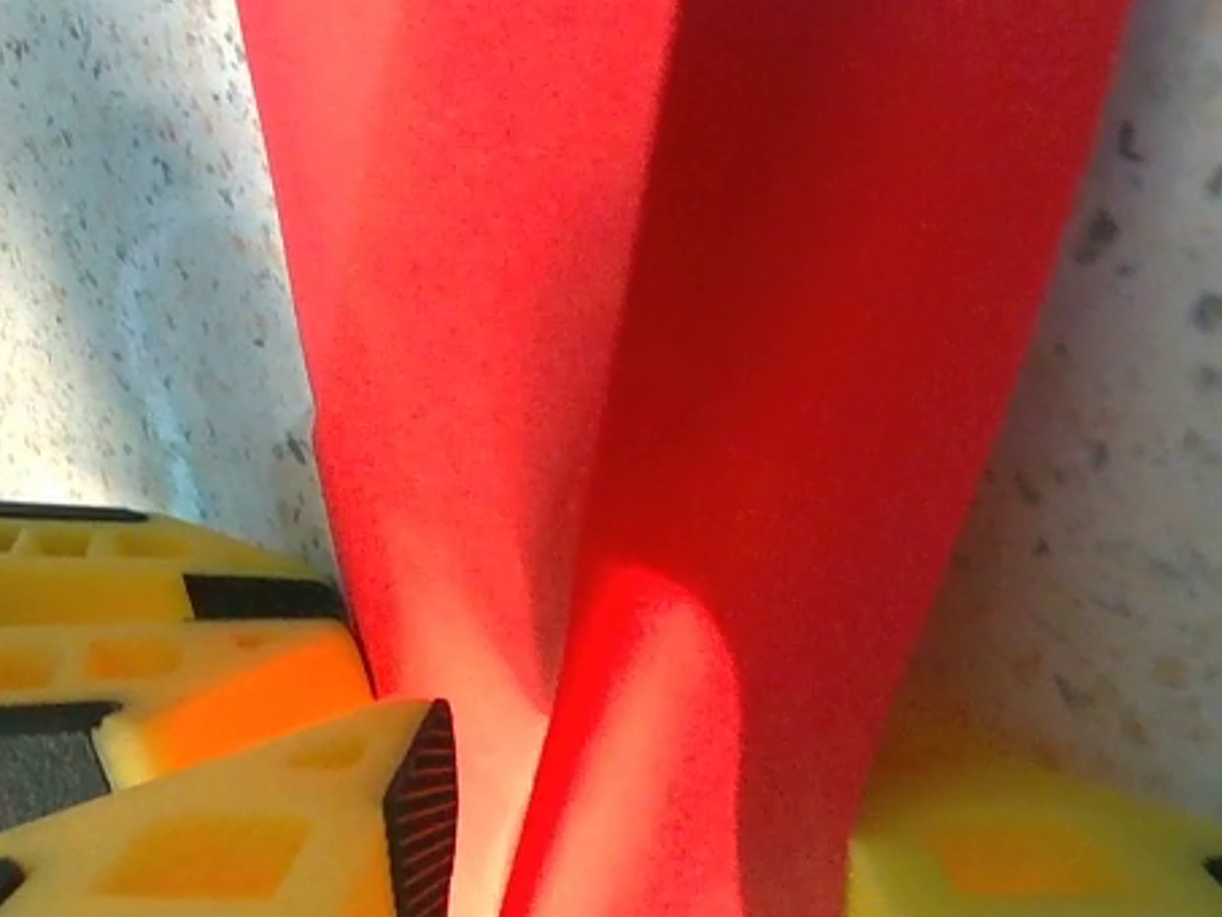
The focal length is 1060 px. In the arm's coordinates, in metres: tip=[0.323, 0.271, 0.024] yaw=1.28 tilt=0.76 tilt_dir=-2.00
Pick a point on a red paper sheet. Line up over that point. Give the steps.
Red paper sheet: pixel (864, 117)
Spot straight below the gripper: (653, 714)
Offset right in the image: about 0.014 m
Offset up in the image: about 0.054 m
Image right, in the arm's axes = (cos(yaw), sin(yaw)) = (cos(1.28), sin(1.28)) = (0.287, 0.958)
Image up, in the arm's axes = (-sin(yaw), cos(yaw)) = (-0.958, 0.287)
Move = offset right * image right + offset up * image up = 0.014 * (0.287, 0.958) + 0.054 * (-0.958, 0.287) = (-0.048, 0.029) m
Target = tip + move = (0.323, 0.271) + (-0.048, 0.029) = (0.275, 0.300) m
Distance to move = sqrt((-0.048)^2 + 0.029^2) = 0.056 m
Lined up to begin with (within 0.02 m)? 0.056 >= 0.02, so no
